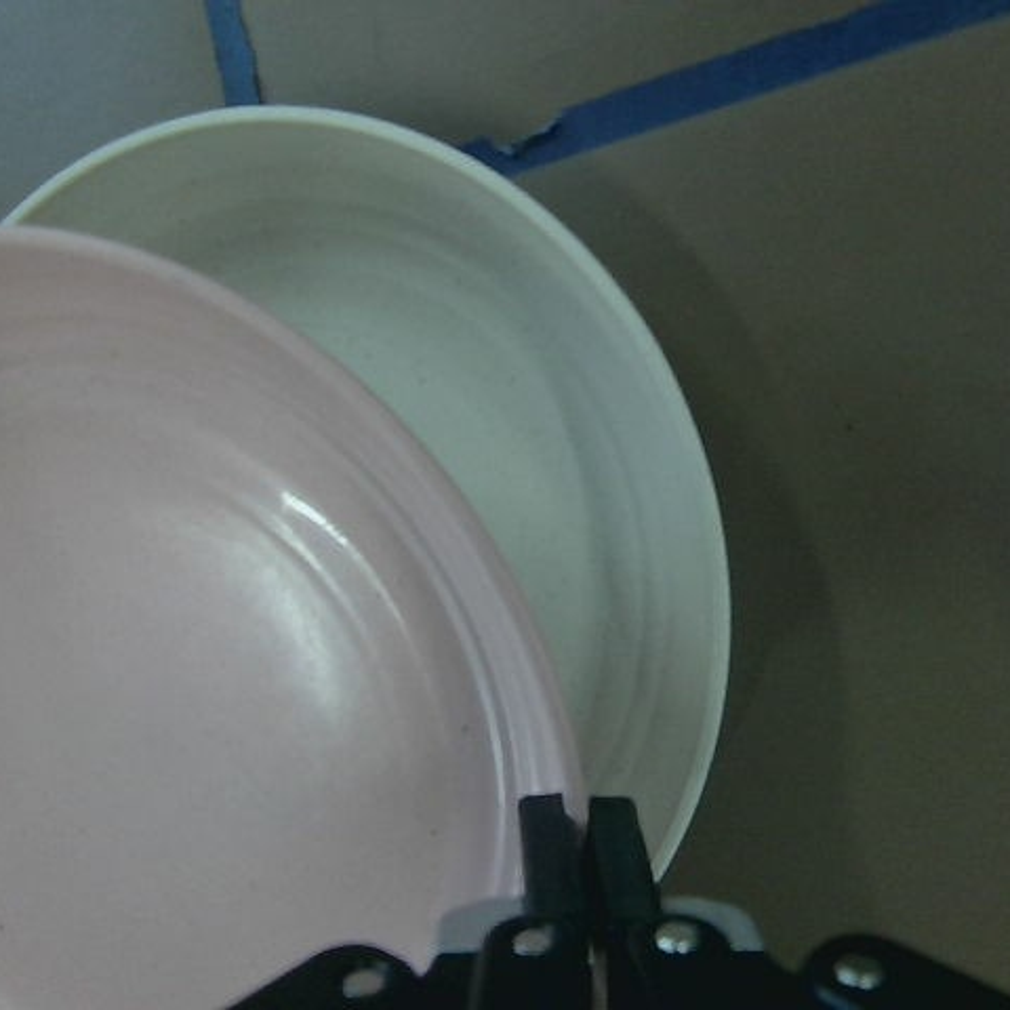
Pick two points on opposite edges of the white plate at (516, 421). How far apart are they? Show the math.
True size ≈ 15.2 cm
Opposite edges: (181, 120), (727, 666)
Size in the image = √((727 - 181)² + (666 - 120)²) = 772 px
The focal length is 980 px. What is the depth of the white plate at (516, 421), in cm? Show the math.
Depth = focal length × true size / size in the image = 980 × 15.2 / 772 = 19.3 cm
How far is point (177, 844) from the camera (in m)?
0.201
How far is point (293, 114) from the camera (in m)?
0.190
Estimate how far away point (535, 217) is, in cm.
17.8
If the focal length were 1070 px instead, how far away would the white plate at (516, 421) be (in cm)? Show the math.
Depth = focal length × true size / size in the image = 1070 × 15.2 / 772 = 21.1 cm
